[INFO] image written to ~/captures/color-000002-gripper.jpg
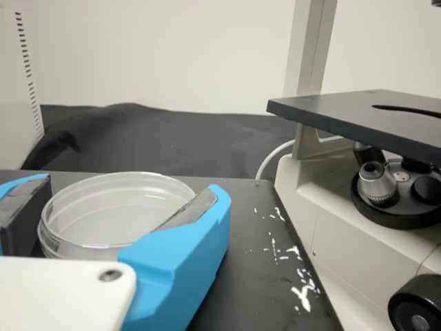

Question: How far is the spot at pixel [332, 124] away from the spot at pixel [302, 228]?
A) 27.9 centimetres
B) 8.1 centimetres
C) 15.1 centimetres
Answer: C

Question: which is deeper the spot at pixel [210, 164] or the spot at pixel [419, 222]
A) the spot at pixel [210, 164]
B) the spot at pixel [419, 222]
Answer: A

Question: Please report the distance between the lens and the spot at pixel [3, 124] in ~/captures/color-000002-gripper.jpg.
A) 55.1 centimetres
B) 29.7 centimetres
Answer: A

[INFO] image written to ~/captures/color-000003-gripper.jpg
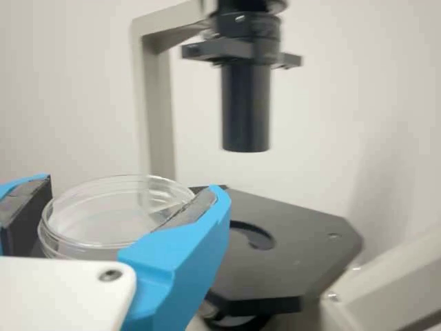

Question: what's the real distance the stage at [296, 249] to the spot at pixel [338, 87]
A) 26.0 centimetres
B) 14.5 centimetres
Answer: A

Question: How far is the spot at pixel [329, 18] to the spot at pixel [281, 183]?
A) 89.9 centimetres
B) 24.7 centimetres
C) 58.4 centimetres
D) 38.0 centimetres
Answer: B

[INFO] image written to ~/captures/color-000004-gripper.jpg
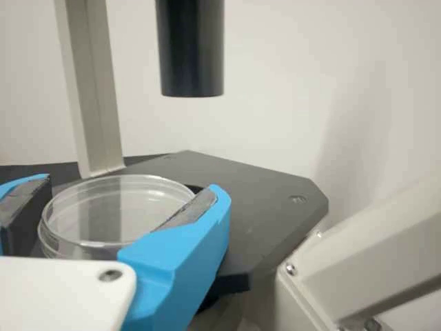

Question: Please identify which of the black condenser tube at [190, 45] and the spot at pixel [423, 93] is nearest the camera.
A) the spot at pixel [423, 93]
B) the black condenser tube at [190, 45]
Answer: B

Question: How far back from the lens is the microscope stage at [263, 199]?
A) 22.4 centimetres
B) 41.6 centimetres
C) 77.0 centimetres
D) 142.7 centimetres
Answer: A

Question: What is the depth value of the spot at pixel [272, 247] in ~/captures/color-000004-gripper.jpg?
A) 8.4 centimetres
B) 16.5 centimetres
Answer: B

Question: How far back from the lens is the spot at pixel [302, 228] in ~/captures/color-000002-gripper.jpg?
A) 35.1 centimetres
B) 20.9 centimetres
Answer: A

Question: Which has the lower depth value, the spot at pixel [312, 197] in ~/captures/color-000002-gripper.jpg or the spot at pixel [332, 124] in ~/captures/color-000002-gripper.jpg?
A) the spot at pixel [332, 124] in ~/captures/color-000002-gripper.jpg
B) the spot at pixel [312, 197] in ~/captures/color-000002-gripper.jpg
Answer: A

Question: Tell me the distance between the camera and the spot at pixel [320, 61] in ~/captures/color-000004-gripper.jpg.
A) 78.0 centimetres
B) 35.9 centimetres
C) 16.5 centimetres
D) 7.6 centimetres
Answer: B

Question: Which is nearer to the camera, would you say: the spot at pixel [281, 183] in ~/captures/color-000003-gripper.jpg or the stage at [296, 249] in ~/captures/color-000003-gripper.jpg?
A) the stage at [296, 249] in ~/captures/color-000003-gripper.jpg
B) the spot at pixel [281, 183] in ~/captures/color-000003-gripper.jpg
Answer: A

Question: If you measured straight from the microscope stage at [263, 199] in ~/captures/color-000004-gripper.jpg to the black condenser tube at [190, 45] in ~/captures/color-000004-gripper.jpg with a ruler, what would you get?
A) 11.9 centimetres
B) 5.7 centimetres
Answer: A

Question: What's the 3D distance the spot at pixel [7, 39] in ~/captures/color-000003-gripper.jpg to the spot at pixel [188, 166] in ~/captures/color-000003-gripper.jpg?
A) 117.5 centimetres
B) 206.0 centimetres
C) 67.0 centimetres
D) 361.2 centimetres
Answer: C

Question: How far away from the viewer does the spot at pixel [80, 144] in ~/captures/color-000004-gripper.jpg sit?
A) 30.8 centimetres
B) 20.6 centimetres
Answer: A

